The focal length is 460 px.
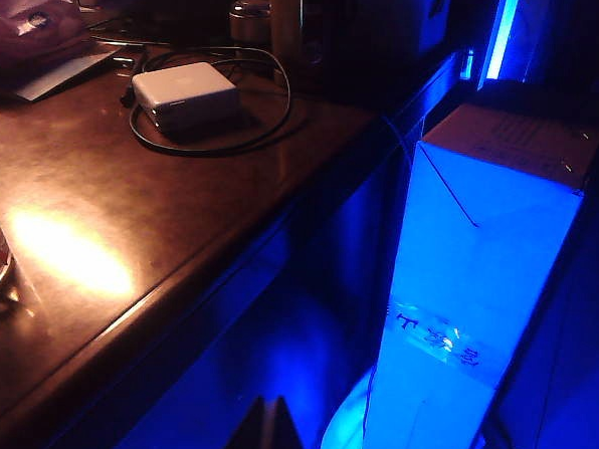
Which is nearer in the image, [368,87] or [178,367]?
[178,367]

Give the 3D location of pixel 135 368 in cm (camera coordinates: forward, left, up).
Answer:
(24.0, 8.5, -7.5)

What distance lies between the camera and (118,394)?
0.770 ft

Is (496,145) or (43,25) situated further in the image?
(43,25)

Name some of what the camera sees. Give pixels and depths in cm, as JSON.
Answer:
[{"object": "tall blue-lit cardboard box", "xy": [476, 280], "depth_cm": 36.5}]

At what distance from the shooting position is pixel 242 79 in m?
0.523

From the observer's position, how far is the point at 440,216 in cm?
35.6

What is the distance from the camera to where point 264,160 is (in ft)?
1.236

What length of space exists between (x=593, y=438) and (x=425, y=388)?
0.822 metres

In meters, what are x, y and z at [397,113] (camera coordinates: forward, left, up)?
(0.473, -0.102, 0.116)

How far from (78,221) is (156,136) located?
126 millimetres

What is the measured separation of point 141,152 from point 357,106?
212 millimetres

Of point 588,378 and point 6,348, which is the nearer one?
point 6,348

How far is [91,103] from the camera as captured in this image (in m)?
0.475

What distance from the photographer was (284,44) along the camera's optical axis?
48.1 centimetres

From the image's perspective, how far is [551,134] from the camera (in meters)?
0.345

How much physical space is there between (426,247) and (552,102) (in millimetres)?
169

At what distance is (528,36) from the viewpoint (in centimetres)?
63.1
